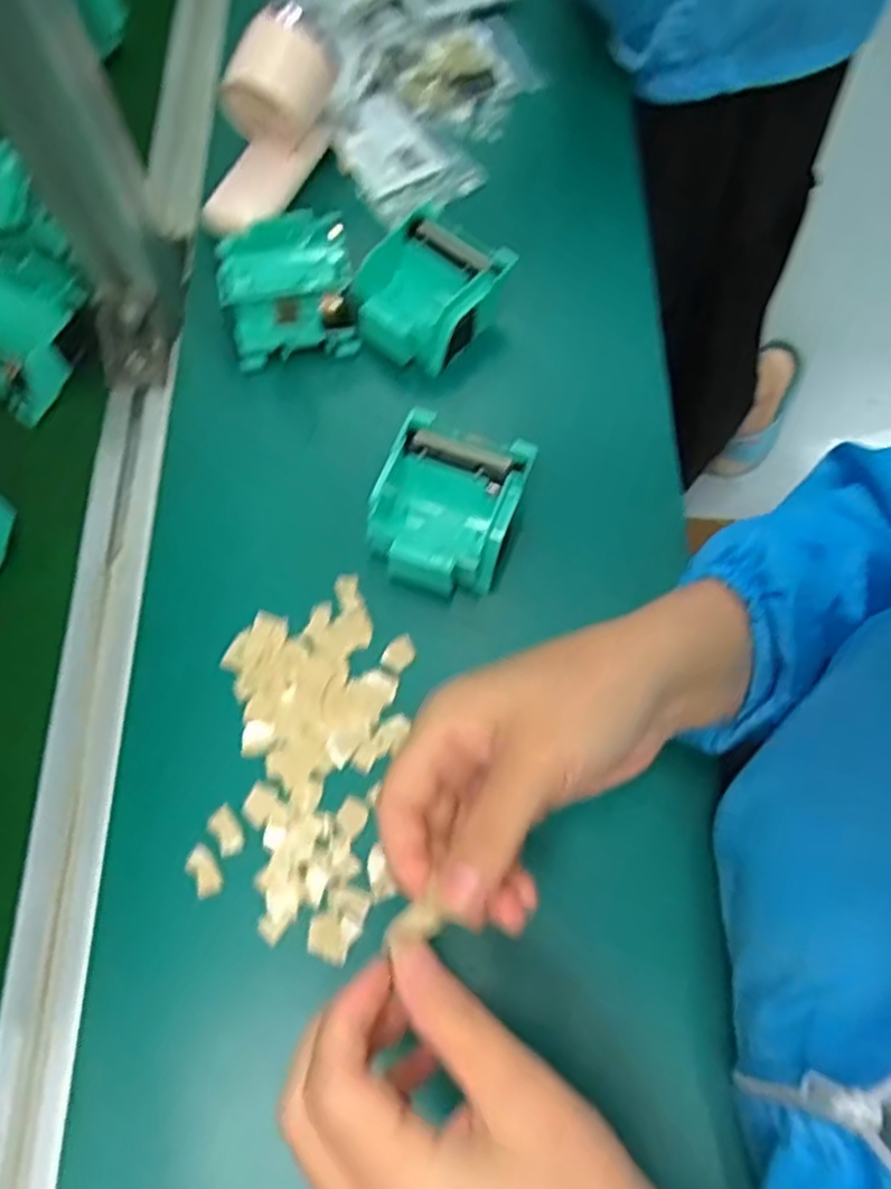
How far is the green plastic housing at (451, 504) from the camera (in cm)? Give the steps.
Endpoints: (465, 437), (414, 587)
True size: about 8.3 cm
Size in pixels = sqrt((465 - 414)^2 + (587 - 437)^2) = 158 px
Focal length: about 820 px
Depth = focal length * true size / size in pixels = 820 * 8.3 / 158 = 43.1 cm
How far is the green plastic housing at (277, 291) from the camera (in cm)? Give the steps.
Endpoints: (274, 217), (296, 353)
True size: about 8.1 cm
Size in pixels = sqrt((296 - 274)^2 + (353 - 217)^2) = 138 px
Depth = focal length * true size / size in pixels = 820 * 8.1 / 138 = 48.1 cm
